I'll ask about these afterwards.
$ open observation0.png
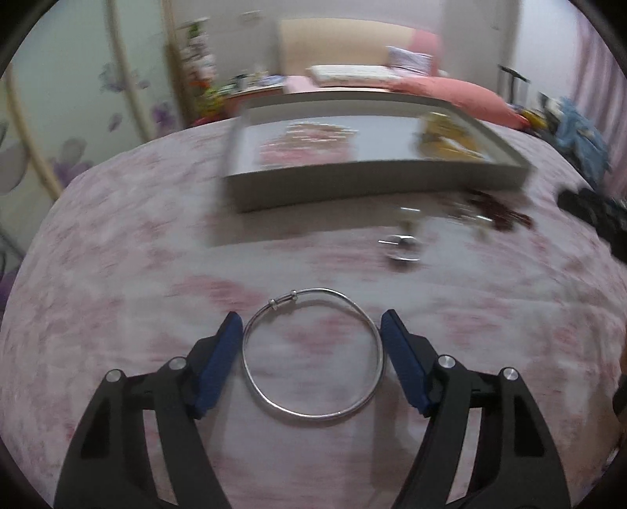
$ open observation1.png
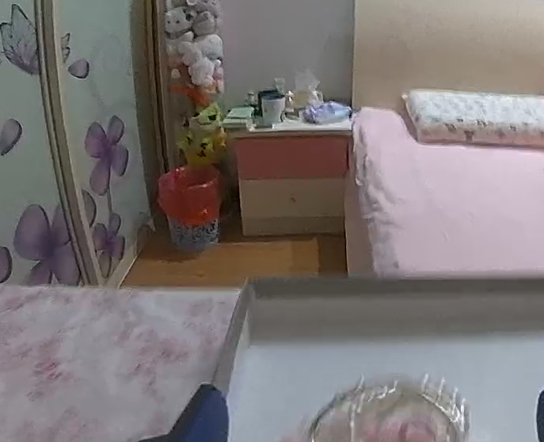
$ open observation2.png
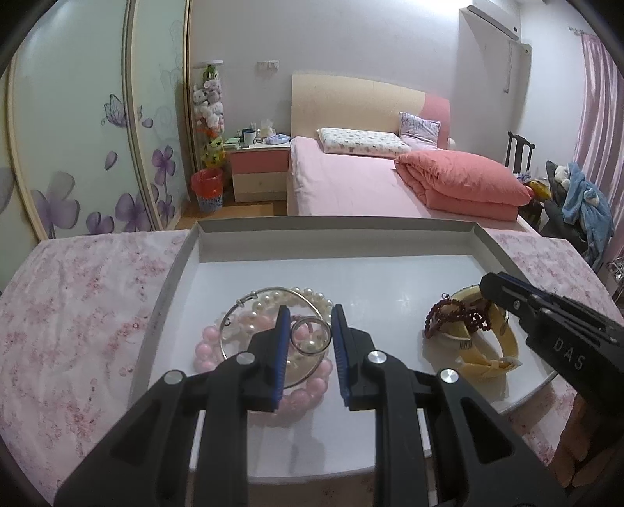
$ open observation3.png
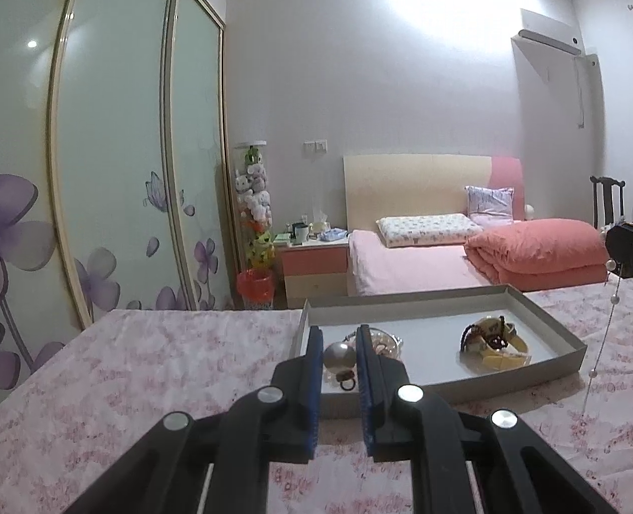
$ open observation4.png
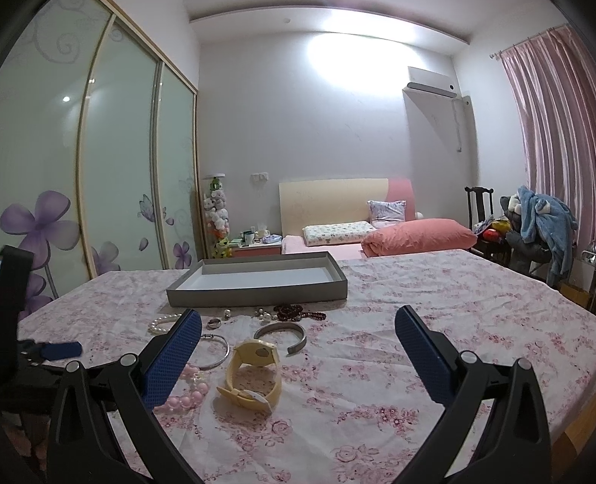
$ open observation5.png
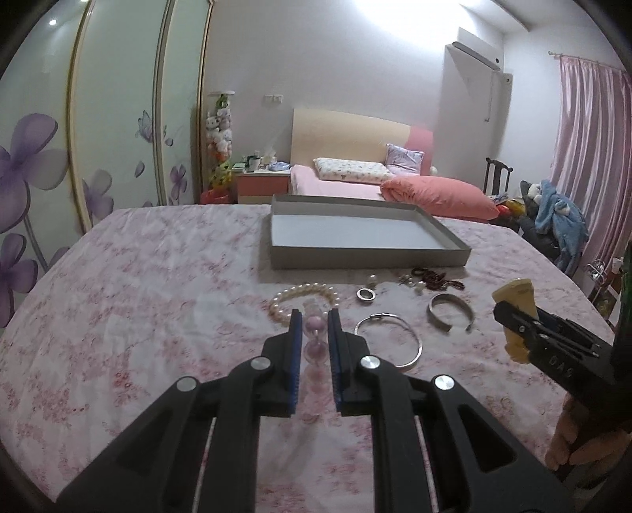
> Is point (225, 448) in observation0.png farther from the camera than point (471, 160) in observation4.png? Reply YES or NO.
NO
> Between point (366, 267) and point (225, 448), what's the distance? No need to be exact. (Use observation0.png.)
127 millimetres
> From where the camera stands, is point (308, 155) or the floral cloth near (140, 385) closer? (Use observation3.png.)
The floral cloth near (140, 385)
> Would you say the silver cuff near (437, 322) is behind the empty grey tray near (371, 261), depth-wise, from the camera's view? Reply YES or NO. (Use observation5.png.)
NO
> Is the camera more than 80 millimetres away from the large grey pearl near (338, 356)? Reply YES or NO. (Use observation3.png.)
YES
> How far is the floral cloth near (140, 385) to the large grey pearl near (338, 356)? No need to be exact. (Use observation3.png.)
321 millimetres
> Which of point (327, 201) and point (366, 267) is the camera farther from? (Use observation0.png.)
Point (327, 201)
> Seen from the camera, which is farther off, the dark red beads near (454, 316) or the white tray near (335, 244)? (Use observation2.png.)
The white tray
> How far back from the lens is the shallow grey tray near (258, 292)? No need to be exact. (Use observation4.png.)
375 millimetres
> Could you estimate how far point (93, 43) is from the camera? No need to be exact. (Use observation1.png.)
1544 millimetres
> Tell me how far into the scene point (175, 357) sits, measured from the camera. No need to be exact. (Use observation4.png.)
76 millimetres
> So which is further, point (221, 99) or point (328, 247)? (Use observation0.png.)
Point (221, 99)
